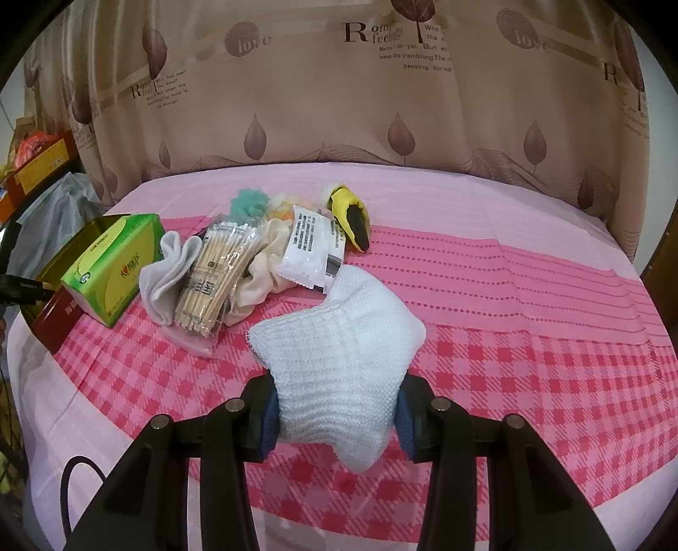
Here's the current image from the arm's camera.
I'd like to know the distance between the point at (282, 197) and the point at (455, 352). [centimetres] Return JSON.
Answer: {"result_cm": 25.9}
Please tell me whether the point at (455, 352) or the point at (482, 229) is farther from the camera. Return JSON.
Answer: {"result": "point at (482, 229)"}
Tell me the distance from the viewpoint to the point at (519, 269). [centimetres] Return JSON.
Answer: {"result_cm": 23.8}
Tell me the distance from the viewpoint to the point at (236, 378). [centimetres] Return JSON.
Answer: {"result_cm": 17.1}
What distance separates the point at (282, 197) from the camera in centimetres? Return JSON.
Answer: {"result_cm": 30.7}
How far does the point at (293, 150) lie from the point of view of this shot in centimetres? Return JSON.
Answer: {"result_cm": 45.1}
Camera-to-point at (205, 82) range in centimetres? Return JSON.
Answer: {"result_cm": 35.9}
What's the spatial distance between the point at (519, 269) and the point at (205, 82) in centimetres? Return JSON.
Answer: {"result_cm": 63.2}
